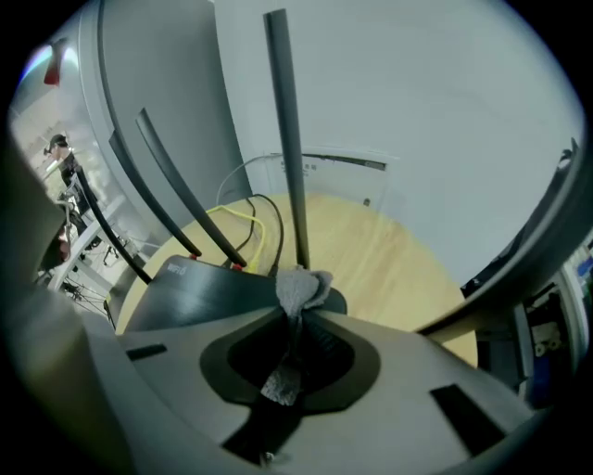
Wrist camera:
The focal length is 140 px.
At which pixel can you see a grey cloth, and how far away, in centimeters?
(x=298, y=289), 10.0 cm
Is the spot at pixel (x=279, y=260) more in the foreground than the spot at pixel (x=254, y=309)?
No.
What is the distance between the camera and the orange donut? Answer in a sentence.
I can't tell, because I don't see any orange donut.
